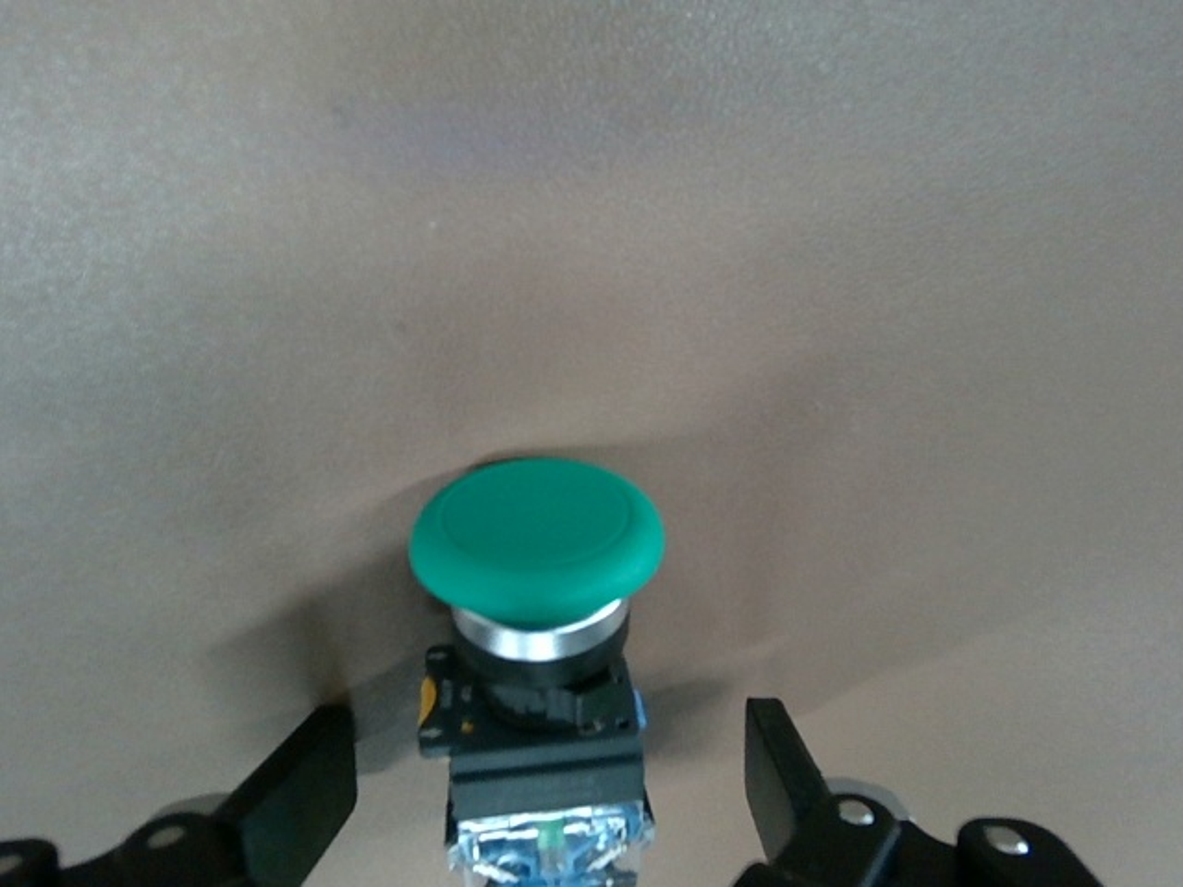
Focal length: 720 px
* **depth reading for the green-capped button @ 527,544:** 4 in.
